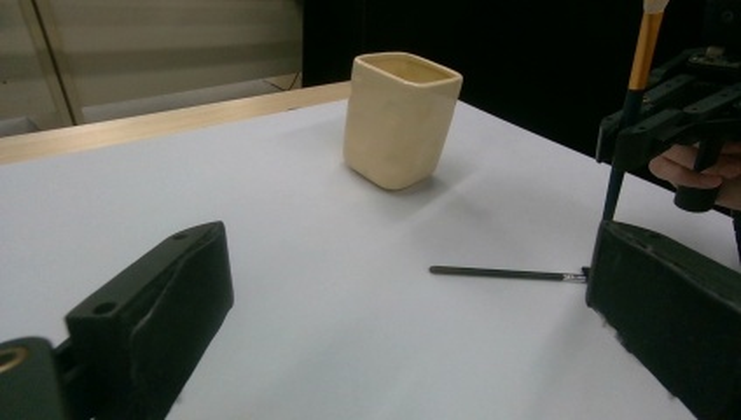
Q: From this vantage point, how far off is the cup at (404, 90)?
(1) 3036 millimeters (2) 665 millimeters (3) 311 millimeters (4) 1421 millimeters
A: (3) 311 millimeters
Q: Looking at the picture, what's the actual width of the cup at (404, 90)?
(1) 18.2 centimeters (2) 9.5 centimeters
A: (2) 9.5 centimeters
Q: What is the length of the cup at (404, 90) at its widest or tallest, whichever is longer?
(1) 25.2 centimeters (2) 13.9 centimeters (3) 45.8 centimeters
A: (2) 13.9 centimeters
